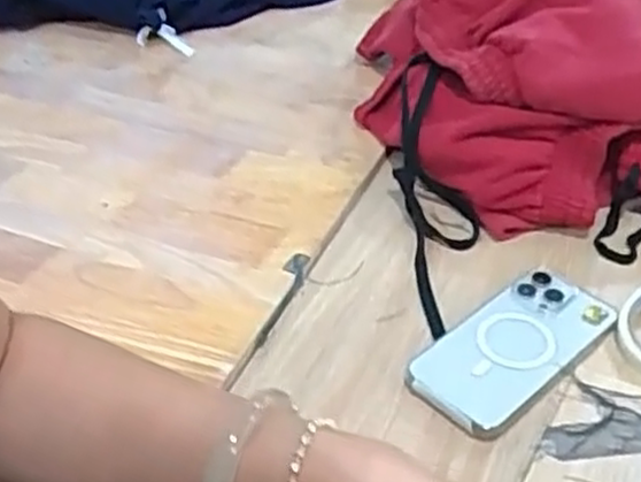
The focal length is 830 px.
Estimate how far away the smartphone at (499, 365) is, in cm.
60.1
